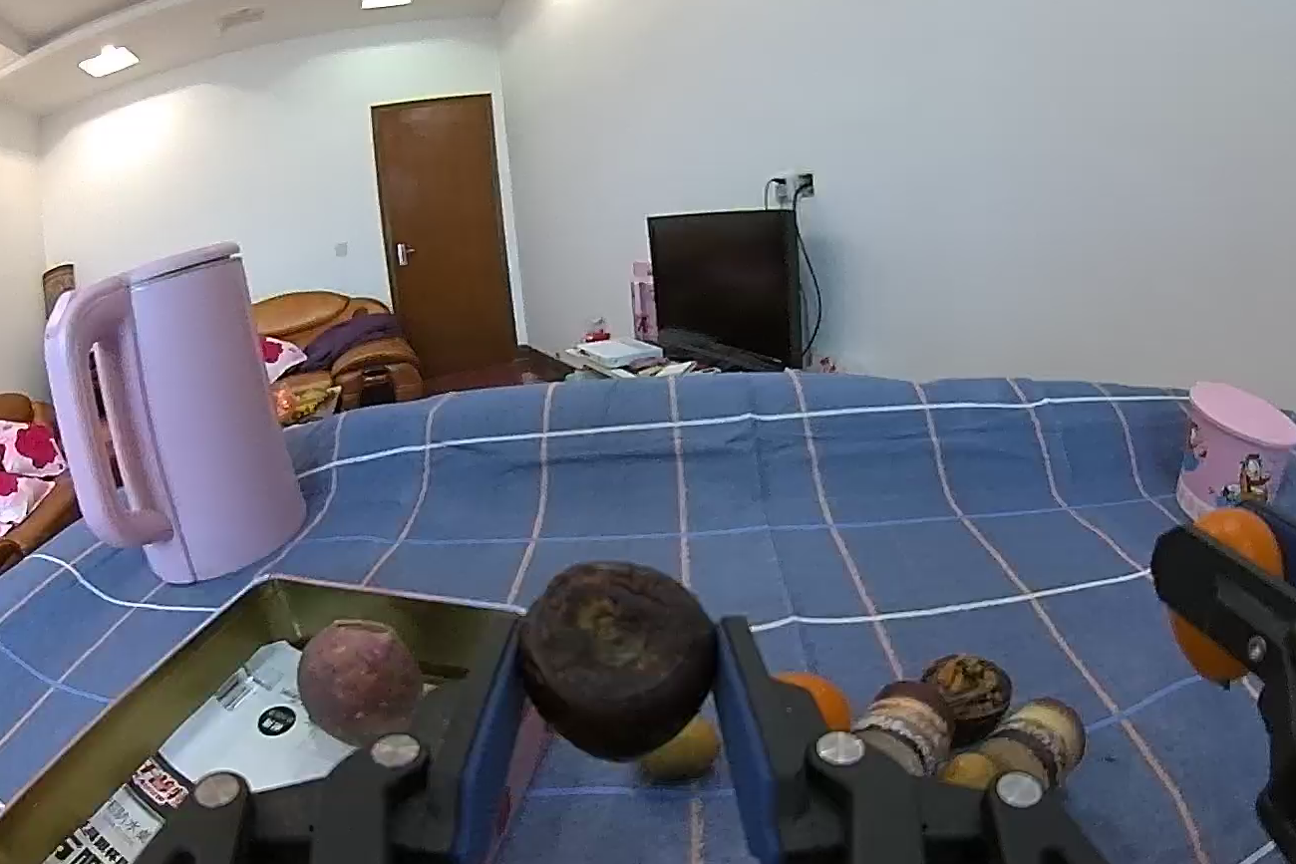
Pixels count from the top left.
If a sonar at the camera pinged, whose echo would come back first, the tall pink kettle or the dark brown wrinkled fruit at (615, 646)? the dark brown wrinkled fruit
In which direction, leftward or rightward from the camera, would a sideways sweep of the dark brown wrinkled fruit at (615, 646) bring it into contact with the tall pink kettle? leftward
If you swept your eyes up from the bottom edge of the picture, which of the dark brown wrinkled fruit at (615, 646) or the tall pink kettle would you come to first? the dark brown wrinkled fruit
With scissors working down from the picture's top, which of the dark brown wrinkled fruit at (615, 646) or the tall pink kettle do they reach first? the tall pink kettle
Which side of the dark brown wrinkled fruit at (615, 646), left or right in the camera view, faces away from the tall pink kettle? right
